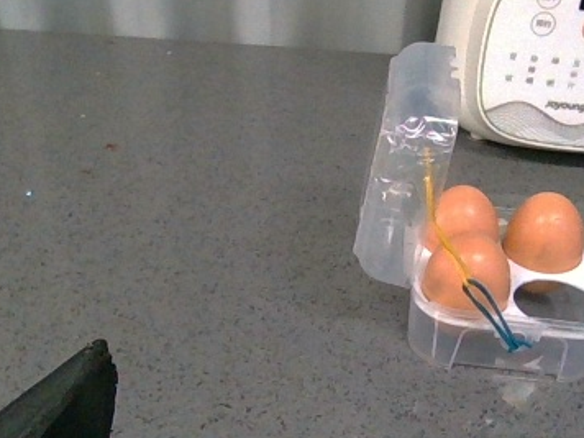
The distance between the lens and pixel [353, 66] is 28.5 in.
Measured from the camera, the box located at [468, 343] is 12.2 in away.
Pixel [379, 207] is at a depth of 11.5 in.
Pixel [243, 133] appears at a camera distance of 21.9 in.
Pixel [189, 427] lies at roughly 11.3 in from the camera.
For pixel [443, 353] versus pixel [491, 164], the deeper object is pixel [491, 164].
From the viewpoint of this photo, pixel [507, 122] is 19.8 in away.
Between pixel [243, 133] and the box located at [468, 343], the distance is 12.0 in.
